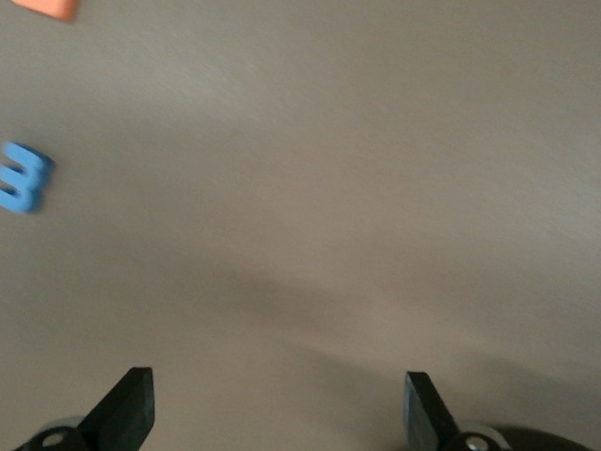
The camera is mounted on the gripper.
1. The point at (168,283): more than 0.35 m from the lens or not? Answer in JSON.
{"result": false}
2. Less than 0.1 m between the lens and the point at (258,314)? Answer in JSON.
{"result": false}
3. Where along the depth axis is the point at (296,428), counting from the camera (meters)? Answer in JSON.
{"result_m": 0.239}
